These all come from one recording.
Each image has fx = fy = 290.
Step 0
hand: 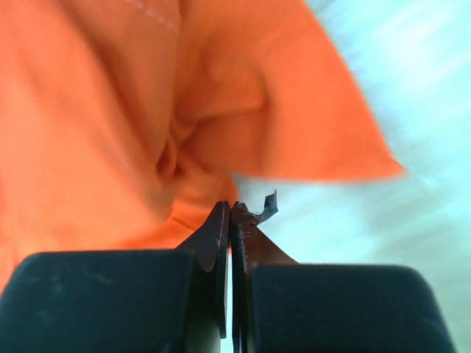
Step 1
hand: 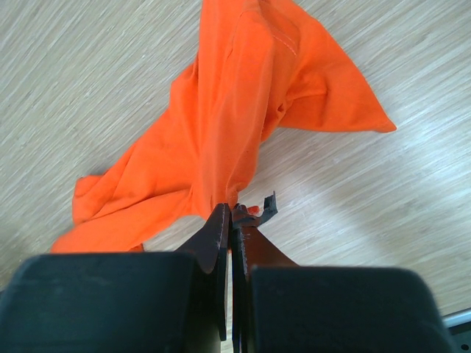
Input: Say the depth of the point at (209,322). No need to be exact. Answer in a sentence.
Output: From where the picture was taken, the point at (209,322) is about 0.06 m away.
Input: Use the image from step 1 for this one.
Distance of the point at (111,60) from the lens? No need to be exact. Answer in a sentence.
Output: Measured from the camera, the point at (111,60) is 0.37 m away.
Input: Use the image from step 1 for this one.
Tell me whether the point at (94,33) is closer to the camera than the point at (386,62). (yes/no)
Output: no
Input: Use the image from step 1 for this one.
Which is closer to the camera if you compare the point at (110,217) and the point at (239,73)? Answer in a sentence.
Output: Comparing how far the point at (110,217) and the point at (239,73) are from the camera, the nearer is the point at (239,73).
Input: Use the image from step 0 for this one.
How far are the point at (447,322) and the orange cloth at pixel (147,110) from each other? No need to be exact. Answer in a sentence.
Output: The Euclidean distance from the point at (447,322) to the orange cloth at pixel (147,110) measures 0.23 m.
